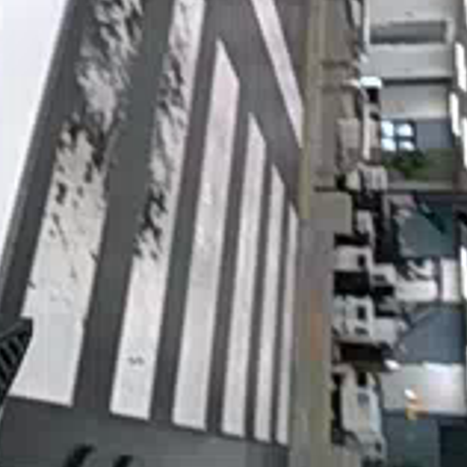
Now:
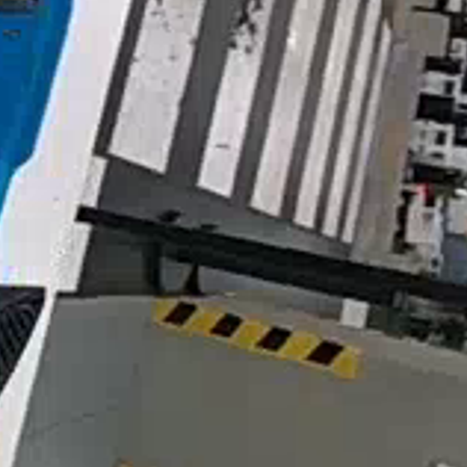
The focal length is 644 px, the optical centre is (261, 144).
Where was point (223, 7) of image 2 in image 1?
[124, 216]
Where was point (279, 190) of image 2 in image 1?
[202, 399]
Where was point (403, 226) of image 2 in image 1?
[338, 412]
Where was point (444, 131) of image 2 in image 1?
[364, 305]
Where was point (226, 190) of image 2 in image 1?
[143, 411]
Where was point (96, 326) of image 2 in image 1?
out of view
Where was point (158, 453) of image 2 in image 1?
out of view
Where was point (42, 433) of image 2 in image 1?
out of view
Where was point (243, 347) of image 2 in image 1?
out of view
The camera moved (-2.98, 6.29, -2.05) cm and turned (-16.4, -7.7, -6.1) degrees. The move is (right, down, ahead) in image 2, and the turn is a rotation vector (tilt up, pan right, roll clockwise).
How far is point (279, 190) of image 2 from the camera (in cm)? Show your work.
Same point in image 1: (202, 399)
Lens distortion: small
With the camera's turn undone = (202, 399) rotated by (16.4, 7.7, 6.1) degrees = (275, 199)
Shift in y = 199 - 190 = 9 px, too small to triangulate
Estimated depth ~ 375.7 cm
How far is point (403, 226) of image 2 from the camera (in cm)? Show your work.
Same point in image 1: (338, 412)
Lens distortion: small
With the camera's turn undone = (338, 412) rotated by (16.4, 7.7, 6.1) degrees = (401, 228)
Shift in x = 401 - 403 = -2 px, too small to triangulate
Estimated depth ~ 916.6 cm
